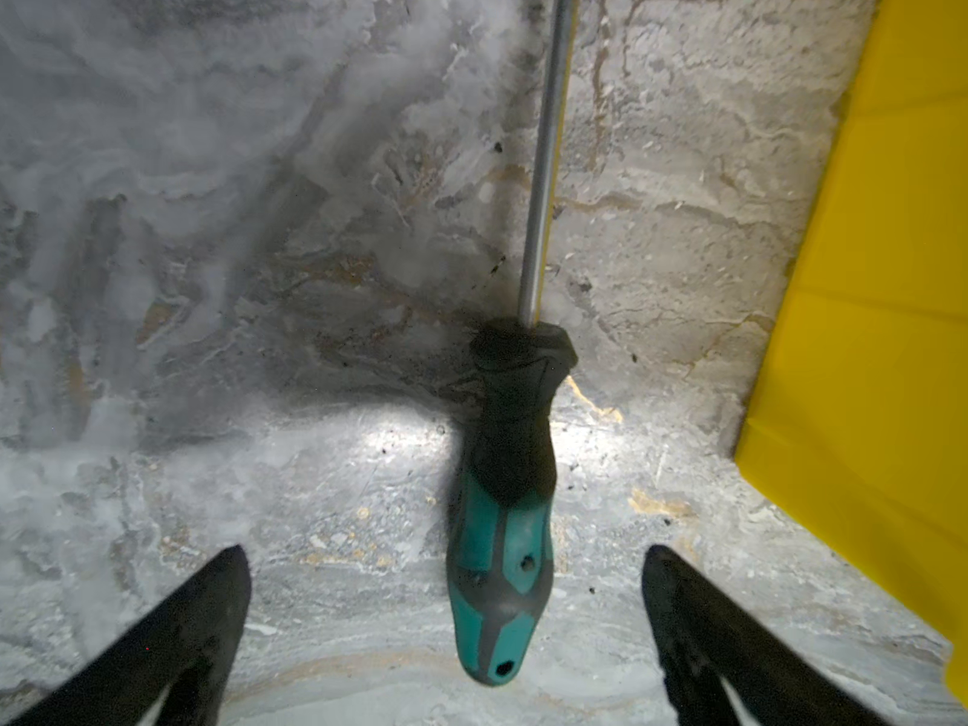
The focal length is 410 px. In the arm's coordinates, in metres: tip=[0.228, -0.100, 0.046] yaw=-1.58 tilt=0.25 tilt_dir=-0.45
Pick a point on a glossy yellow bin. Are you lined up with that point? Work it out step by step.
Glossy yellow bin: pixel (888, 444)
Spot straight below the gripper: (434, 478)
Gap right in the picture ≈ 0.109 m
Gap up in the picture ≈ 0.027 m
Picture right, in the arm's axes = (cos(yaw), sin(yaw)) = (cos(-1.58), sin(-1.58)) = (-0.009, -1.000)
Picture up, in the arm's axes = (-sin(yaw), cos(yaw)) = (1.000, -0.009)
Move = gap right × picture right + gap up × picture up = 0.109 × (-0.009, -1.000) + 0.027 × (1.000, -0.009) = (0.026, -0.109) m
Goal = tip + move = (0.228, -0.100) + (0.026, -0.109) = (0.254, -0.209) m
Distance to move = √(0.026² + (-0.109)²) = 0.112 m
Lined up (within 0.02 m)? 0.112 ≥ 0.02, so no
